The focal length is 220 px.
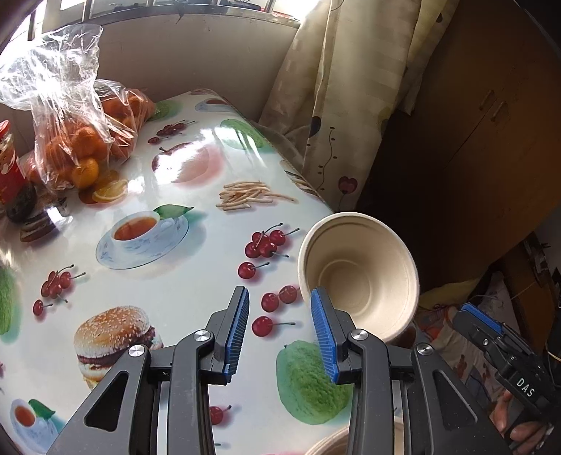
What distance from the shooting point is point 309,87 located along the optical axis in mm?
483

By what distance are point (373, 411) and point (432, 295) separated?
898 mm

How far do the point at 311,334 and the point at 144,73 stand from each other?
54.3cm

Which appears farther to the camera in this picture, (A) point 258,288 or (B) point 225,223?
(B) point 225,223

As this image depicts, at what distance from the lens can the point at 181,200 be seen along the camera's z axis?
243 mm

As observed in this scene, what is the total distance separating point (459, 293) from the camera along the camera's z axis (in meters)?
0.645

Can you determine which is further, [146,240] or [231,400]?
[146,240]

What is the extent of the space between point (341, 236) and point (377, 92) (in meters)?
0.299

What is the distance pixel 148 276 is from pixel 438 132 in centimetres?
88.7

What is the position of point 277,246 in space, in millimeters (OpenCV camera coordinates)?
(-3, 21, 242)

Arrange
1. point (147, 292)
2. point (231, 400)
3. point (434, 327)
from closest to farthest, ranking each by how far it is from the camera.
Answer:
1. point (231, 400)
2. point (147, 292)
3. point (434, 327)

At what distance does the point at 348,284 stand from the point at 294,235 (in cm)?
8.1

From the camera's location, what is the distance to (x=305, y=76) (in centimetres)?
45.9

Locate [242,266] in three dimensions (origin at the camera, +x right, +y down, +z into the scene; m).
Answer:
(-0.038, 0.039, 0.219)

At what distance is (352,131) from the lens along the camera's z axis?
1.271 ft

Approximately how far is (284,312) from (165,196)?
0.189 meters

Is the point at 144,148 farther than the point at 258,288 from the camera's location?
Yes

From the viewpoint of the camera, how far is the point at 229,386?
0.150 m

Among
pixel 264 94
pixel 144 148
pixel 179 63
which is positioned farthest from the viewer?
pixel 264 94

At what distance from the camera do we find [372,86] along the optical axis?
12.61 inches

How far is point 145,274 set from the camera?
0.182 metres

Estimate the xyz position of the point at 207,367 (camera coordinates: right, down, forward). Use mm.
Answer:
(-26, 50, 65)

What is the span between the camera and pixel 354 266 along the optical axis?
240 millimetres
